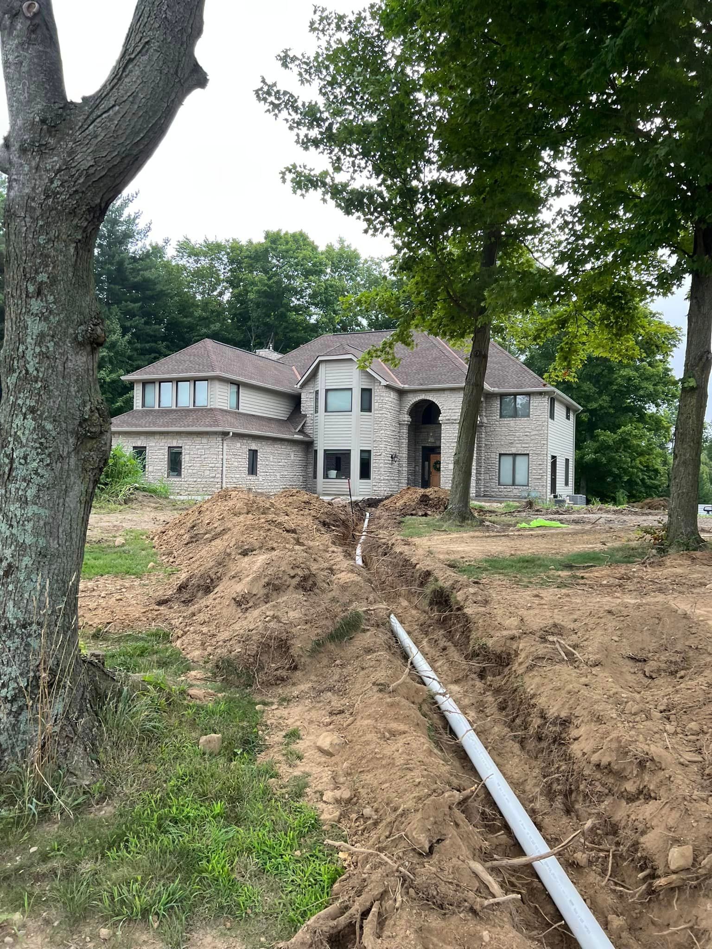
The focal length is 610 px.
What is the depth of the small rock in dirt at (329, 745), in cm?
394.5
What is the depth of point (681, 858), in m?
2.968
